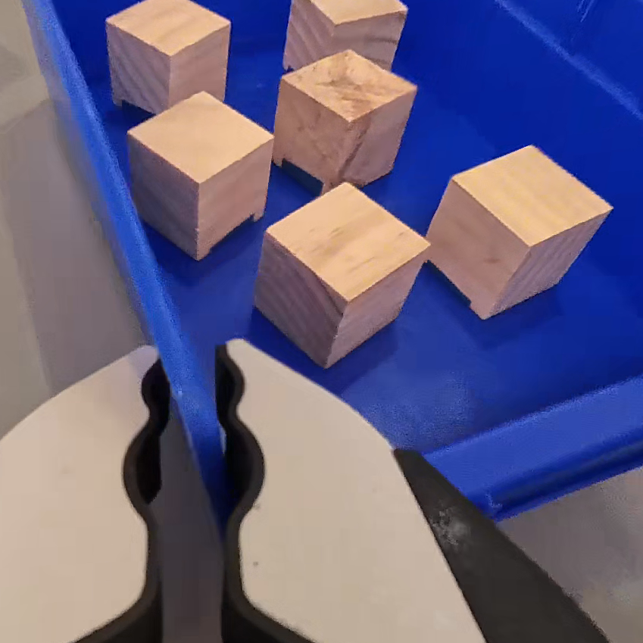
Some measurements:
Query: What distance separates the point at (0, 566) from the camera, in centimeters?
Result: Roughly 6.5 cm
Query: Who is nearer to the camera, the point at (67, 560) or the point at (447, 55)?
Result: The point at (67, 560)
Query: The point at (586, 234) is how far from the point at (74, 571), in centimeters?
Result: Roughly 21.7 cm
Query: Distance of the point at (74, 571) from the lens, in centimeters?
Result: Roughly 6.7 cm
